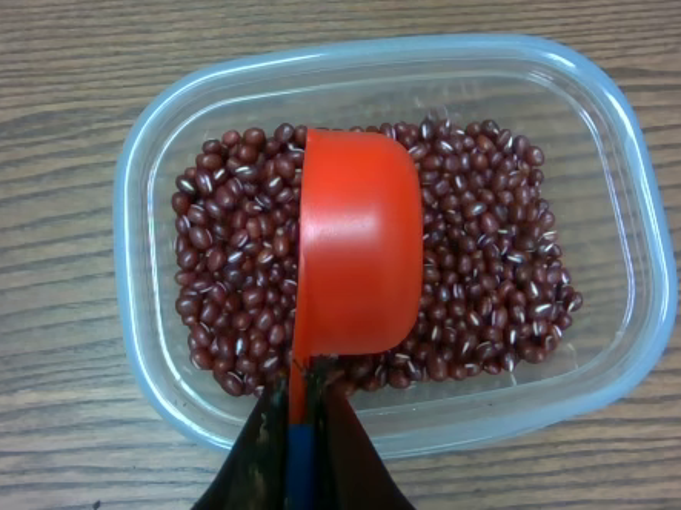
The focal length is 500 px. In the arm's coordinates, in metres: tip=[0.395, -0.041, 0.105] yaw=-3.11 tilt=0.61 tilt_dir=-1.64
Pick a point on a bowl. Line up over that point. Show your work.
Bowl: at (568, 384)
Where the gripper would land: (298, 363)
Offset right in the image ≈ 0.074 m
Offset up in the image ≈ 0.000 m
Image right, in the arm's axes = (cos(yaw), sin(yaw)) = (cos(-3.11), sin(-3.11)) = (-1.000, -0.032)
Image up, in the arm's axes = (-sin(yaw), cos(yaw)) = (0.032, -1.000)
Move = offset right · image right + offset up · image up = 0.074 · (-1.000, -0.032) + 0.000 · (0.032, -1.000) = (-0.074, -0.002) m
Goal = tip + move = (0.395, -0.041) + (-0.074, -0.002) = (0.321, -0.043) m
Distance to move = √((-0.074)² + (-0.002)²) = 0.074 m
Lined up to begin with (within 0.02 m)? 0.074 ≥ 0.02, so no
